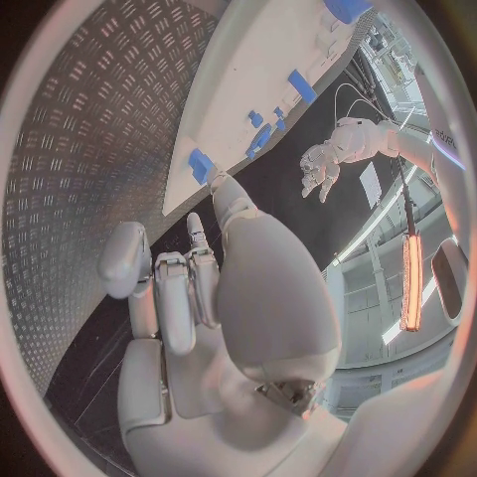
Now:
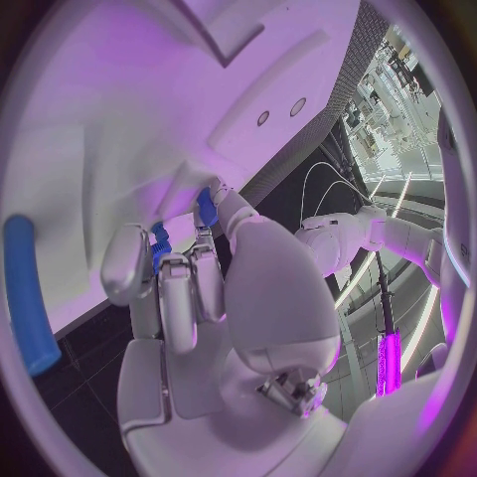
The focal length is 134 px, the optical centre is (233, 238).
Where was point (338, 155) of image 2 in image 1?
[361, 78]
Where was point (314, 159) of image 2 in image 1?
[340, 81]
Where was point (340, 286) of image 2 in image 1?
[370, 204]
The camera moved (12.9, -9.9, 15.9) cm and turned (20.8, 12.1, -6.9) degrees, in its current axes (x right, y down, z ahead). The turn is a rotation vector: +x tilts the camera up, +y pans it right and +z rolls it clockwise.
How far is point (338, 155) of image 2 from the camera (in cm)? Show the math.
Same point in image 1: (361, 78)
Lens distortion: too large to triangulate
Depth ≈ 51.5 cm
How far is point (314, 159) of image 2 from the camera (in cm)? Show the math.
Same point in image 1: (340, 81)
Lens distortion: too large to triangulate
Depth ≈ 57.1 cm
